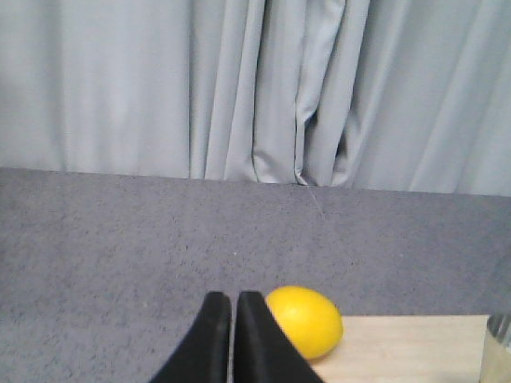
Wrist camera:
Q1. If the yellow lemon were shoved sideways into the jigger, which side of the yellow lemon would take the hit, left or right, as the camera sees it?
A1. Right

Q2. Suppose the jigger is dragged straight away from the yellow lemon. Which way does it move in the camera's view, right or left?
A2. Right

